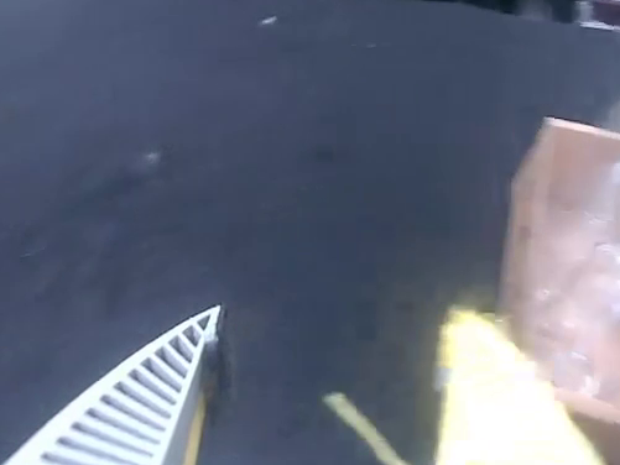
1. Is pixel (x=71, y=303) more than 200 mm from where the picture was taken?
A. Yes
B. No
A
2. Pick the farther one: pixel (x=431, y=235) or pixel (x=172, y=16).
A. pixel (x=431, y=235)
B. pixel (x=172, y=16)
B
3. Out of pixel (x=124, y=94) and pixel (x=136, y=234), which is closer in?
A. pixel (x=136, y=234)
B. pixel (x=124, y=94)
A
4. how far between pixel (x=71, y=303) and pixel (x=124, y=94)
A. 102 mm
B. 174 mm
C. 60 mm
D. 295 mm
B
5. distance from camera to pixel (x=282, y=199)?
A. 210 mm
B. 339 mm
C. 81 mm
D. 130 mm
B
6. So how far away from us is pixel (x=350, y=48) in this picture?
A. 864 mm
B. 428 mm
B
